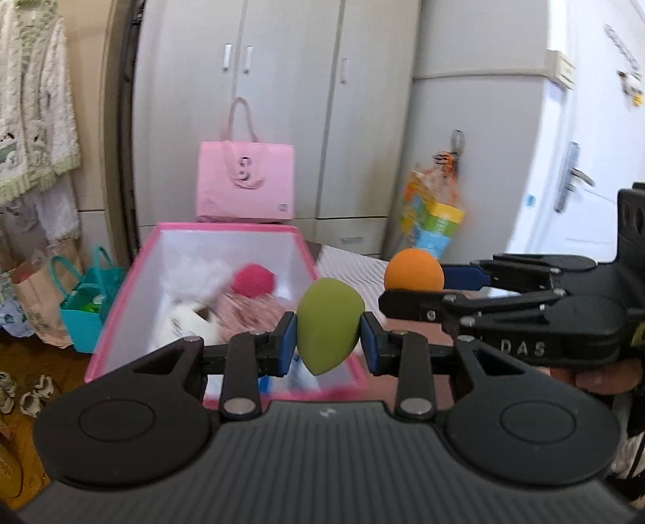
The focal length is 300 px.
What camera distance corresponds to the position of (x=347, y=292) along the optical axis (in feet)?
0.47

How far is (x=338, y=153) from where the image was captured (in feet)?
3.65

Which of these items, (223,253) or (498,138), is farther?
(498,138)

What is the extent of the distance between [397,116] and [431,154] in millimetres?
227

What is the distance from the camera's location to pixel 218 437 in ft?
0.16

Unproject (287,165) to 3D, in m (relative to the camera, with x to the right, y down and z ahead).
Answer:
(-0.123, -0.270, 0.955)

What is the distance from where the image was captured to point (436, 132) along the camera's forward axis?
1.02 m

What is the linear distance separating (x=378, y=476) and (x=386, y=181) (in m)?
1.28

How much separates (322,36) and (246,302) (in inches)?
38.64

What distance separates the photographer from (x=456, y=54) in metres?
0.84

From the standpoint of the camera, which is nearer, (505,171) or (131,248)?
(505,171)

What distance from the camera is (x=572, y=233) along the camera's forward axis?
0.76m

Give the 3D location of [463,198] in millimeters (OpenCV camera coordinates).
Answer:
(448, -160, 890)

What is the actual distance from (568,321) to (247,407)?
0.14m

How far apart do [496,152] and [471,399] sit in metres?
0.88

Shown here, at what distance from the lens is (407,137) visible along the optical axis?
1.20m

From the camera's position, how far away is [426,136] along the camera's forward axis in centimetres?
108.0

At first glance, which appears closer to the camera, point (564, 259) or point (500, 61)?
point (564, 259)

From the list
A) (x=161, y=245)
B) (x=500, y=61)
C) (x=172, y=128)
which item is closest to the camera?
(x=161, y=245)

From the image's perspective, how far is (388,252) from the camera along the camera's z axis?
139.4cm

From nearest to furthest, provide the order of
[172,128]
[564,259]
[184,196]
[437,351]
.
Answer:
1. [437,351]
2. [564,259]
3. [172,128]
4. [184,196]

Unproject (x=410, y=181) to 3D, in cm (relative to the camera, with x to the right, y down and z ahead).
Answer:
(31.1, -24.3, 104.1)

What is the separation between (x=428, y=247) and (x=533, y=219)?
0.35 metres
